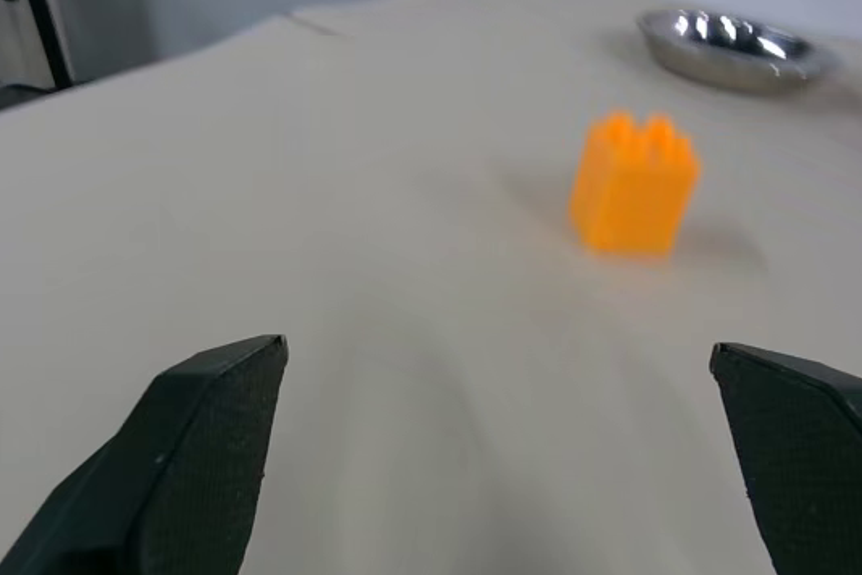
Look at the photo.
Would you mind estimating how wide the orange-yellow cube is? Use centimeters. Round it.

around 5 centimeters

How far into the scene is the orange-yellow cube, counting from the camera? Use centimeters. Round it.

around 23 centimeters

